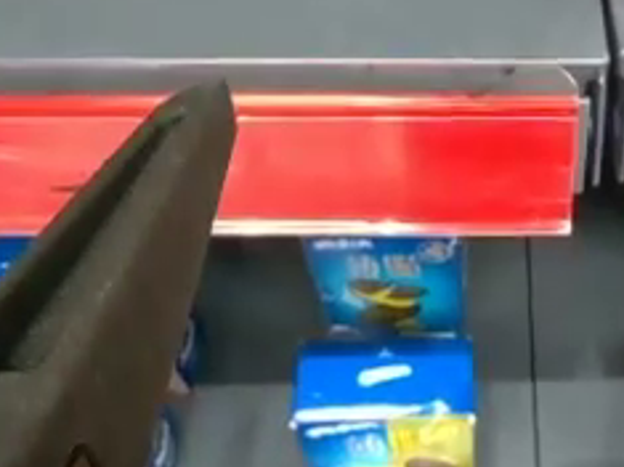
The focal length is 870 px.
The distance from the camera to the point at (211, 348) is 0.658 m.
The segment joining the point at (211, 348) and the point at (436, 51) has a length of 0.460 m.
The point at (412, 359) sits 0.495 m from the camera.
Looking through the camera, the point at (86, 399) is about 0.087 m away.
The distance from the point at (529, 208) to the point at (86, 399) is 0.172 m.
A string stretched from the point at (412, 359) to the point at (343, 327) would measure 0.140 m.
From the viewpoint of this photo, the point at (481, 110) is 0.223 m away.
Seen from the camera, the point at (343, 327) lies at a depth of 0.631 m.
